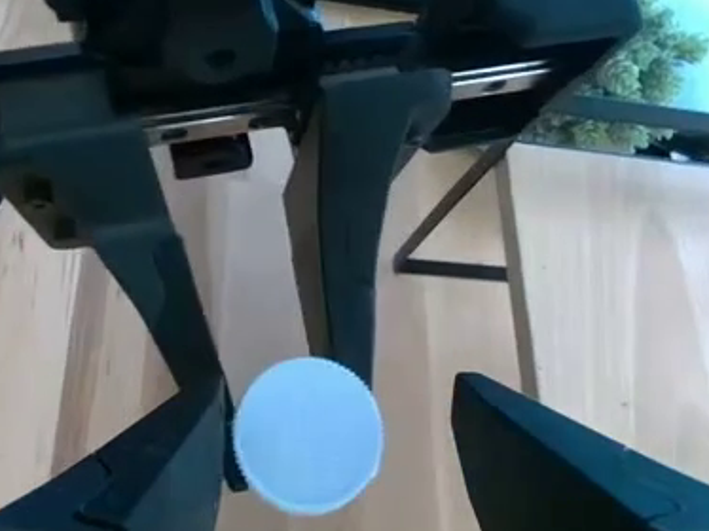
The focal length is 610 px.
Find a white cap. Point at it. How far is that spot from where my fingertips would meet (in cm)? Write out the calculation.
Where the fingertips would meet: at (349, 397), depth ≈ 10.9 cm
White cap: at (306, 425), depth ≈ 10.2 cm
Forward = object depth - fingertip depth = 10.2 - 10.9 = -0.7 cm
Right of the fingertips ≈ -0.8 cm
Down from the fingertips ≈ 0.3 cm
Total distance = √(forward² + right² + down²) = √((-0.7)² + (-0.8)² + 0.3²) = 1.1 cm
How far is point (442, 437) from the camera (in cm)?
37.6
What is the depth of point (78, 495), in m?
0.064
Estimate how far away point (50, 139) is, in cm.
10.9
